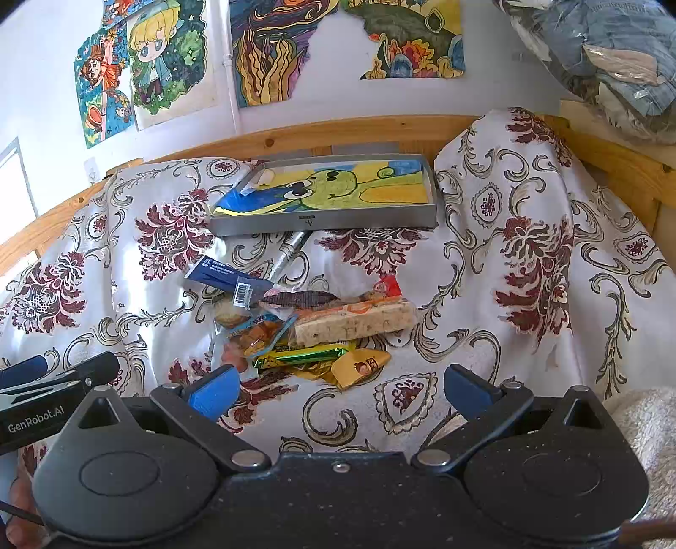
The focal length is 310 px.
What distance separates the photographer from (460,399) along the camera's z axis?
10.4cm

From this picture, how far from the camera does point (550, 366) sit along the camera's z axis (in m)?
0.204

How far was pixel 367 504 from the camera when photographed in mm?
45

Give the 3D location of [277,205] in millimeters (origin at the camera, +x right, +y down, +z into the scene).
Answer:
(-113, -150, 536)

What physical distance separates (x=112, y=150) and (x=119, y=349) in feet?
2.313

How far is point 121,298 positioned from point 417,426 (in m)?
0.395

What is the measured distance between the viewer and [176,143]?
0.672 m

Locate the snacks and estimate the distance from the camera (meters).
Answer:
(304,330), 0.311 meters

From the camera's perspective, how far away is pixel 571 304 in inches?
9.21

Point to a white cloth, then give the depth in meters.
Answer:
(464,270), 0.379 meters

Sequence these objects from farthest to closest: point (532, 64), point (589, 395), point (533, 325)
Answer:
point (532, 64) > point (533, 325) > point (589, 395)

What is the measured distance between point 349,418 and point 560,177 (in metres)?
0.369

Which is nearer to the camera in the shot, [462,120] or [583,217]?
[583,217]

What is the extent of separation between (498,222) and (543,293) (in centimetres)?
12.3

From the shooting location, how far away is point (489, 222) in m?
0.400

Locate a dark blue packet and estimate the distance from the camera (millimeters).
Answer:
(223,276), 395 millimeters

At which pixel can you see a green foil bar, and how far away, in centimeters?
(304, 354), 31.1 centimeters

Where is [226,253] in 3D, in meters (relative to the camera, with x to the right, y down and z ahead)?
(-0.189, -0.062, 0.493)

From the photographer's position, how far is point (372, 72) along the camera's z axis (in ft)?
1.856

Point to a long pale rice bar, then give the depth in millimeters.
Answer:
(355, 323), 319 millimeters

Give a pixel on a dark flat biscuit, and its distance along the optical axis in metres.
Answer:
(300, 298), 0.360 metres

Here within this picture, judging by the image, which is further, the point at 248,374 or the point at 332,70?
the point at 332,70

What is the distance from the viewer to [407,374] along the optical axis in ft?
0.952
